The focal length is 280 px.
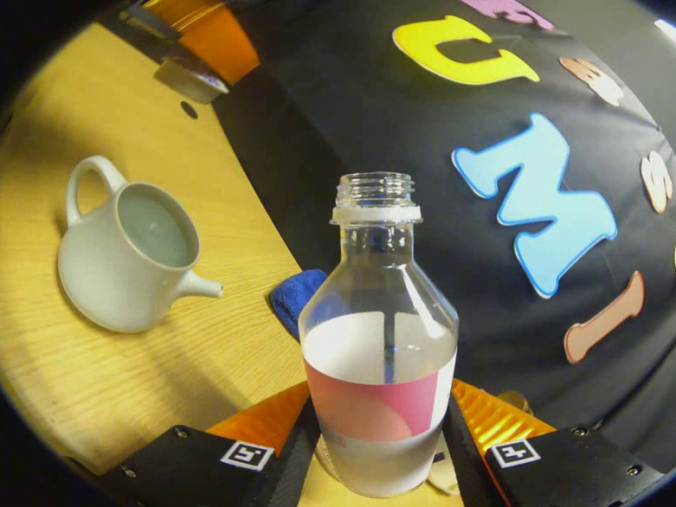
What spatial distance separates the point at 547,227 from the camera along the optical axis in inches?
15.06

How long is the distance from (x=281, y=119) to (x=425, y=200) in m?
0.33

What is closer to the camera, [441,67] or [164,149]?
[164,149]

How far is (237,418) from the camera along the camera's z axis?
0.09 metres

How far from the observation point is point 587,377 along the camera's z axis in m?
0.38

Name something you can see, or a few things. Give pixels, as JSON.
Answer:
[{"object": "table", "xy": [109, 375]}, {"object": "water bottle", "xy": [378, 349]}]

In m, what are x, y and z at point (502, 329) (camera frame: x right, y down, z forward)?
(0.287, 0.153, 0.406)

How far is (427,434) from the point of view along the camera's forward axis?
0.09 meters

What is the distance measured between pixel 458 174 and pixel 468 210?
0.235ft

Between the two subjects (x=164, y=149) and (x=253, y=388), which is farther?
(x=164, y=149)

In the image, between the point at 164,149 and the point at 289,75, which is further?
the point at 289,75

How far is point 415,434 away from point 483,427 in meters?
0.03

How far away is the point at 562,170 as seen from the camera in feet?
1.22

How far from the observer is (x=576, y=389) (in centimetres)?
38.4

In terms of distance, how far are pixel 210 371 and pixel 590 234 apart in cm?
63.5

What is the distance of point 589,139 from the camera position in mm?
364

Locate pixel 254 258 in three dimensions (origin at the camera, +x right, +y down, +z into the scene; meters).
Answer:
(-0.114, 0.007, 0.361)

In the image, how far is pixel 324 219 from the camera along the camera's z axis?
1.513 ft
